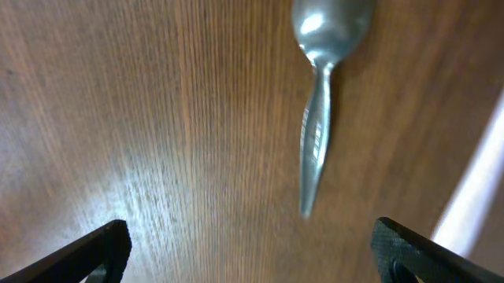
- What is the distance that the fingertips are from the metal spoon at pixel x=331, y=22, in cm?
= 8.7
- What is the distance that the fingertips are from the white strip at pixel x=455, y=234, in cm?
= 13.9
